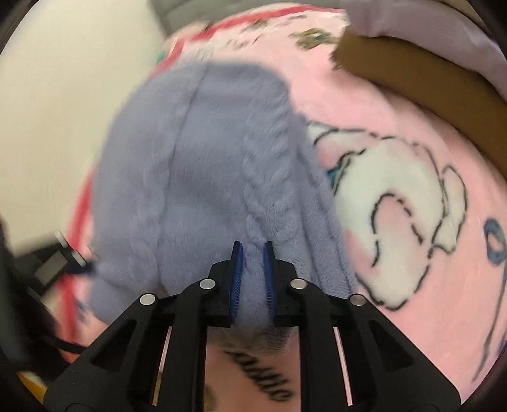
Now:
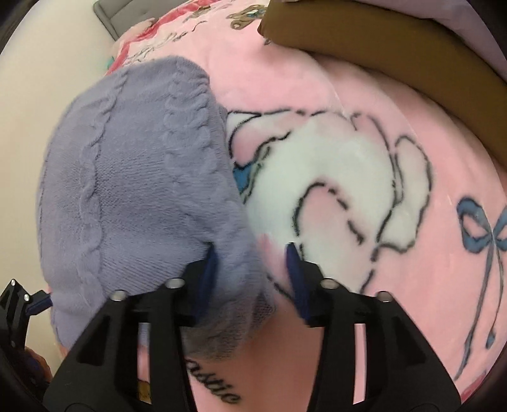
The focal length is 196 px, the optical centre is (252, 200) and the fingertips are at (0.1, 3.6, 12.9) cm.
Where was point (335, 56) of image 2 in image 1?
[397, 92]
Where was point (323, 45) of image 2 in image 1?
[390, 80]
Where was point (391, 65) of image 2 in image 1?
[442, 107]
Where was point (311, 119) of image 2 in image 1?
[382, 141]
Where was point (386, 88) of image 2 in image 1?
[436, 126]
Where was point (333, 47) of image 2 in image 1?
[398, 84]
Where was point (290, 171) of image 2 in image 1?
[368, 180]
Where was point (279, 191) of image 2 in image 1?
[358, 195]
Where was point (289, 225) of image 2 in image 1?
[367, 224]
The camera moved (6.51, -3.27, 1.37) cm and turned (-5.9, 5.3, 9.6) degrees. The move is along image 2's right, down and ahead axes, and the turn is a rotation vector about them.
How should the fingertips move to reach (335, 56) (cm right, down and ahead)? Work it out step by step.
In image 1: (397, 92)
Lens distortion: too large to triangulate
Depth by eye ≈ 19.6 cm
Right of the camera ≈ 11.4 cm
Down from the camera ≈ -19.8 cm
Offset = (right, down, depth) − fingertips = (11.4, -19.8, 19.6) − (0.1, 3.6, 12.9) = (11.3, -23.4, 6.7) cm
Would closing now pinch that exact spot? no
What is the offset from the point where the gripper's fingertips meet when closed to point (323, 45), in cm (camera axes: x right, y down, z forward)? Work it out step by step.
In image 1: (390, 80)
Lens distortion: too large to triangulate
Depth by eye ≈ 18.6 cm
Right of the camera ≈ 9.5 cm
Down from the camera ≈ -20.6 cm
Offset = (right, down, depth) − fingertips = (9.5, -20.6, 18.6) − (0.1, 3.6, 12.9) = (9.4, -24.2, 5.7) cm
Would closing now pinch that exact spot? no
